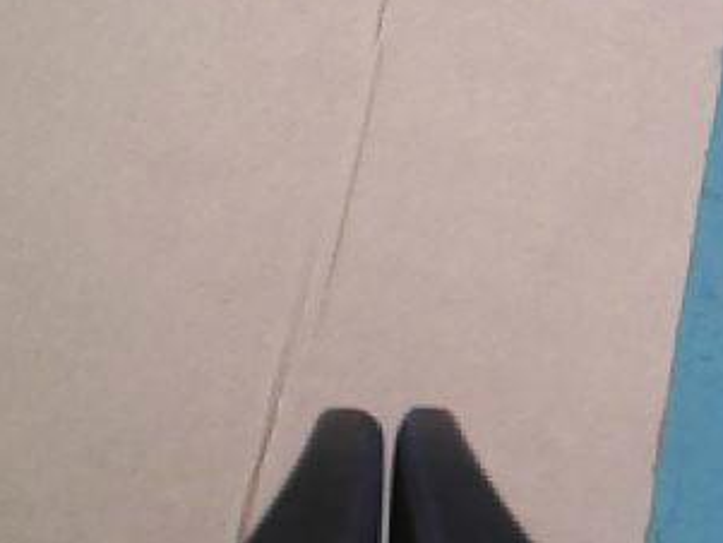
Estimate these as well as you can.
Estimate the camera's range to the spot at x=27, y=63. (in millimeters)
~322 mm
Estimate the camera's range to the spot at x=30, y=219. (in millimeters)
~314 mm
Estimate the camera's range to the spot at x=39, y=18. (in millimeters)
~326 mm
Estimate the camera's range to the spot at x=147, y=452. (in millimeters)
~305 mm
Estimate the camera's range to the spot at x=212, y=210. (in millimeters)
~320 mm
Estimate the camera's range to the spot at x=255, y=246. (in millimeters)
~319 mm
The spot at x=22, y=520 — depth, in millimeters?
~298 mm
